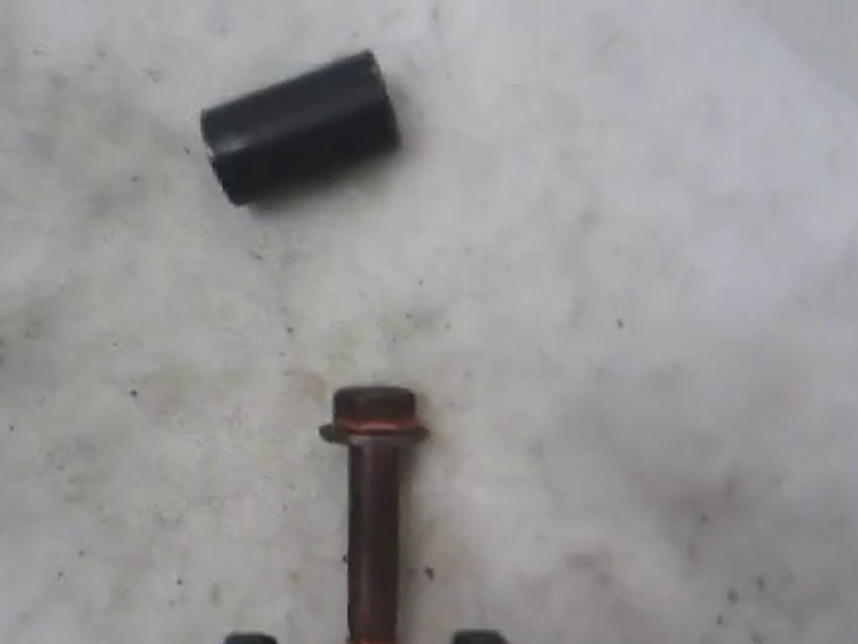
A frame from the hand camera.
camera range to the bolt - 17.9 cm
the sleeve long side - 3.4 cm
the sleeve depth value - 17.2 cm
